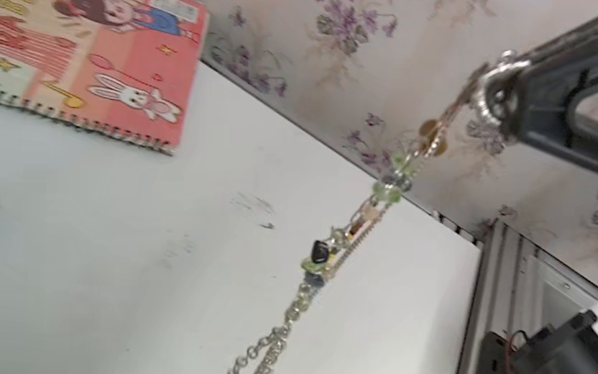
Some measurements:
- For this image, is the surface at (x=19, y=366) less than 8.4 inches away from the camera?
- No.
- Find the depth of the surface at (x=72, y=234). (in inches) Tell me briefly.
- About 17.3 inches.
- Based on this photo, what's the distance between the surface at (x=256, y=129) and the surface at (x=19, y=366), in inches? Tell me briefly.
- I'd say 13.3 inches.
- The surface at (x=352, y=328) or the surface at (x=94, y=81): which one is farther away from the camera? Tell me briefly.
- Looks like the surface at (x=94, y=81).
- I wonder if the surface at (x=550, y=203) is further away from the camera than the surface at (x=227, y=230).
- Yes.
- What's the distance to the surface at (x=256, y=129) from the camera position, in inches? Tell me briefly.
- Looks like 24.3 inches.
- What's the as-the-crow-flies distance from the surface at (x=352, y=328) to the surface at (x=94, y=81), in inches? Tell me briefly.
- About 13.3 inches, straight-line.
